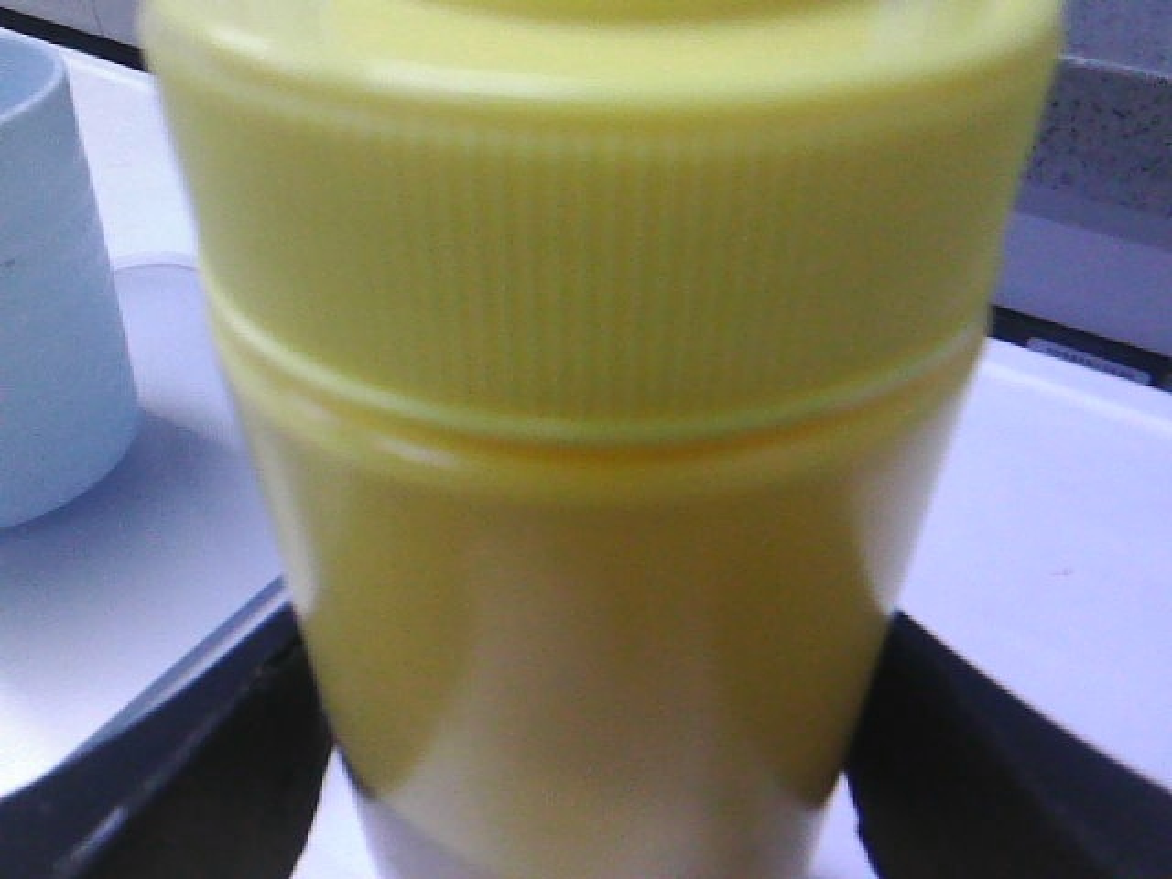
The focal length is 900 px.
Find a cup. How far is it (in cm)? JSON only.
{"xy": [66, 383], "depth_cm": 18.5}
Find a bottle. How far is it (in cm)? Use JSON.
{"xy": [599, 292], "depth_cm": 7.7}
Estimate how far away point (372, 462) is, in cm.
7.6
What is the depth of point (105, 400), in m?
0.198
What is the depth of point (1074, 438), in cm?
27.9
